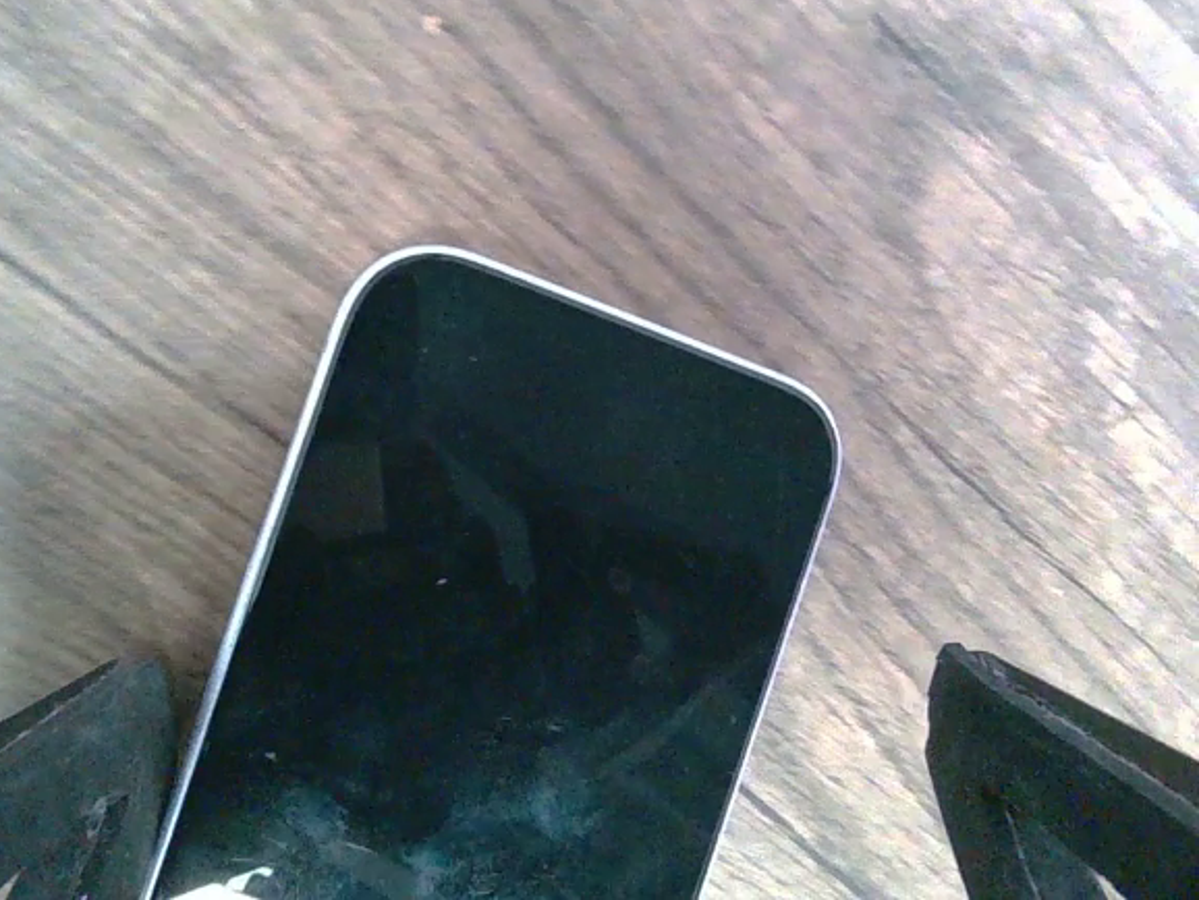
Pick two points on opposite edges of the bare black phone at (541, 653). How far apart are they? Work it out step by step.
Physical span ≈ 7.3 cm
Edge pixels: (254, 555), (754, 727)
Span in the image = √((754 − 254)² + (727 − 555)²) = 529 px
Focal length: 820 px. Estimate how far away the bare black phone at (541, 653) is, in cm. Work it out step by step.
Distance = focal length × physical span / span in the image = 820 × 7.3 / 529 = 11.3 cm
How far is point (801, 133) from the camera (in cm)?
11.5
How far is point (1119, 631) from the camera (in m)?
0.140
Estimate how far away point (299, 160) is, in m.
0.098
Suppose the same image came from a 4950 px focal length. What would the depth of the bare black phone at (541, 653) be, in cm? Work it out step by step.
Distance = focal length × physical span / span in the image = 4950 × 7.3 / 529 = 68.3 cm
